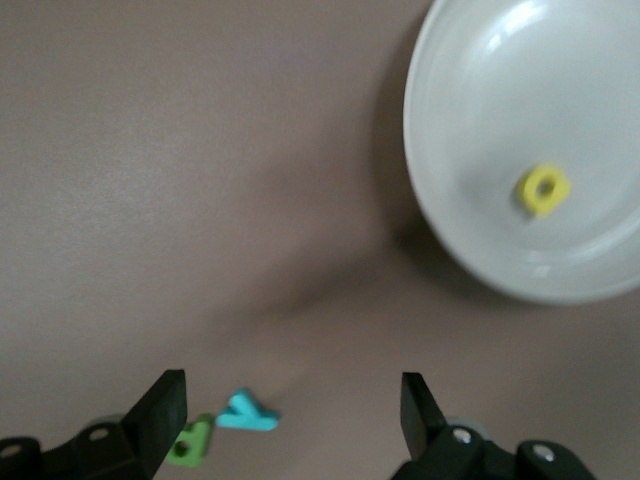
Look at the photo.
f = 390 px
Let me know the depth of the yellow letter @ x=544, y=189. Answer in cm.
22.0 cm.
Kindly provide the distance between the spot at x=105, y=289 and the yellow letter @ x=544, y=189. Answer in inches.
10.1 in.
